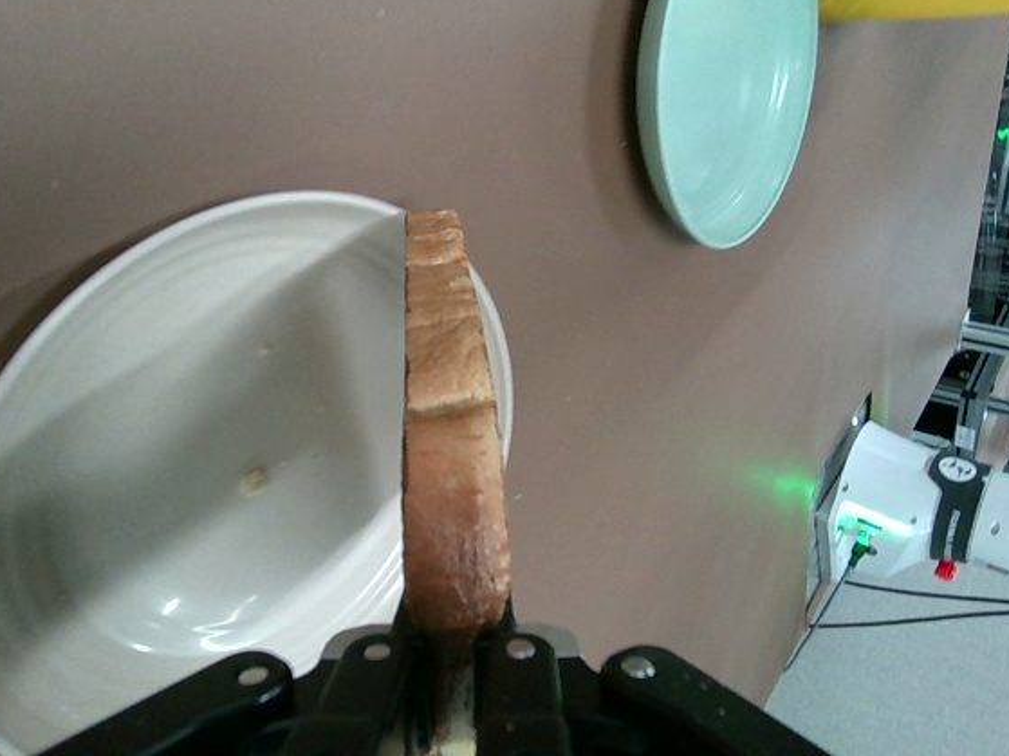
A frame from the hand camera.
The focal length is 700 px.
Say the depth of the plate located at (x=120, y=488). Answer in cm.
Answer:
Approximately 20.5 centimetres
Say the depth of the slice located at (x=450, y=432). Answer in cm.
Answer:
Approximately 12.7 centimetres
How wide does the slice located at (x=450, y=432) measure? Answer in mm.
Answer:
Approximately 17 millimetres
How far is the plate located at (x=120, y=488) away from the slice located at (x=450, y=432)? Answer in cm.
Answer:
Approximately 13.3 centimetres
